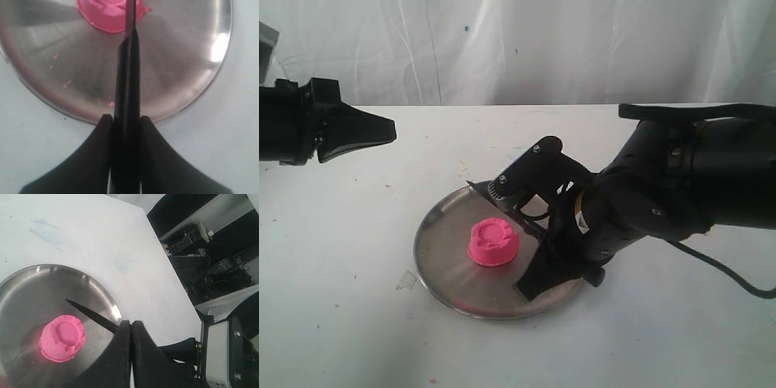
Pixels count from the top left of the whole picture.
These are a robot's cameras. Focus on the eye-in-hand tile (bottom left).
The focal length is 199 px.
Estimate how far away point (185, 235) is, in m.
2.42
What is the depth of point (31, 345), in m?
0.30
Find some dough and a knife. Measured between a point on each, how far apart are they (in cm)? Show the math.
Dough: pixel (63, 337), depth ≈ 31.4 cm
Knife: pixel (89, 313), depth ≈ 39.9 cm
Difference in the image plane ≈ 3.4 cm
Depth difference = 39.9 − 31.4 = 8.5 cm
Total distance = √(difference in the image plane² + depth difference²) = √(3.4² + 8.5²) = 9.2 cm
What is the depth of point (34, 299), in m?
0.34
